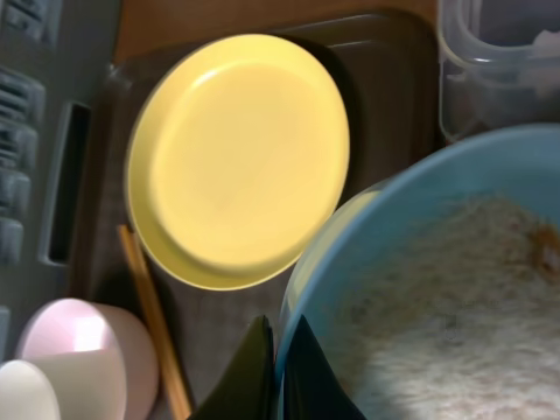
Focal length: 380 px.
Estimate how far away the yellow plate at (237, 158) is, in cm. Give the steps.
Real span ≈ 18.6 cm
Opposite edges: (158, 261), (314, 59)
Span in the image = √((314 - 158)² + (261 - 59)²) = 255 px
Depth = focal length · real span / span in the image = 380 · 18.6 / 255 = 27.7 cm
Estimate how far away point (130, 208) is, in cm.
30.4
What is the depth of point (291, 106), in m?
0.267
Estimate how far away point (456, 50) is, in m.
0.134
